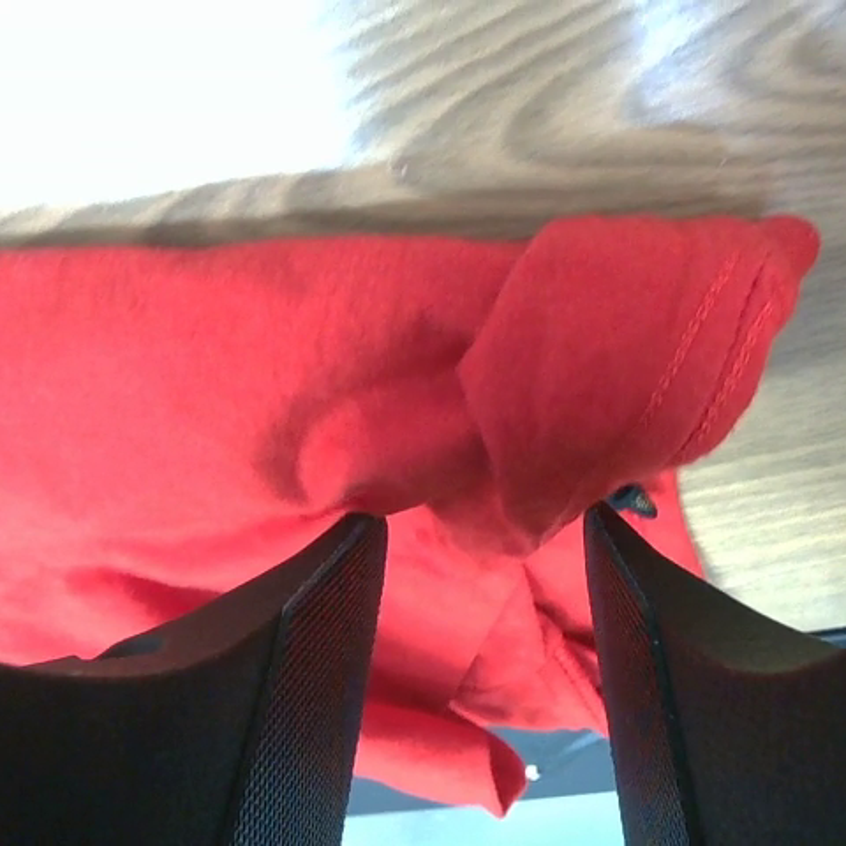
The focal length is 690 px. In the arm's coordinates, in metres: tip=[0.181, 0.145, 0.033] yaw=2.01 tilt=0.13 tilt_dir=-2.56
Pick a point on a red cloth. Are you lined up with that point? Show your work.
Red cloth: at (164, 415)
Where the gripper would land: (480, 518)
Error right in the picture ≈ -0.059 m
Error up in the picture ≈ 0.029 m
Picture right, in the arm's axes = (cos(yaw), sin(yaw)) = (cos(2.01), sin(2.01)) = (-0.425, 0.905)
Picture up, in the arm's axes = (-sin(yaw), cos(yaw)) = (-0.905, -0.425)
Move = error right × picture right + error up × picture up = -0.059 × (-0.425, 0.905) + 0.029 × (-0.905, -0.425) = (-0.001, -0.066) m
Target = tip + move = (0.181, 0.145) + (-0.001, -0.066) = (0.180, 0.079) m
Length of the move = √((-0.001)² + (-0.066)²) = 0.066 m
Lined up (within 0.02 m)? 0.066 ≥ 0.02, so no
